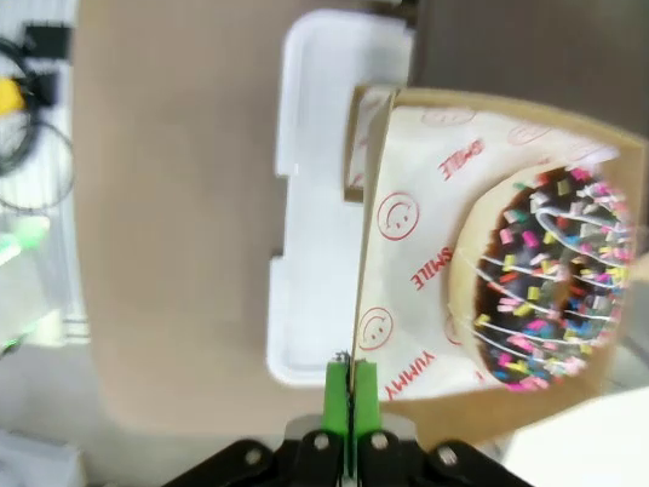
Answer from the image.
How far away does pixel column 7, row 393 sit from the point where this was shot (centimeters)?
roughly 150.6 cm
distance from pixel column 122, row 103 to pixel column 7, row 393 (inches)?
roughly 69.3 in
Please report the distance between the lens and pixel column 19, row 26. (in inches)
roughly 20.1 in
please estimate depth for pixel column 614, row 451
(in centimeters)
roughly 84.8 cm
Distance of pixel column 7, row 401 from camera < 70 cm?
no
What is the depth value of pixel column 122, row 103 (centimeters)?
roughly 45.8 cm
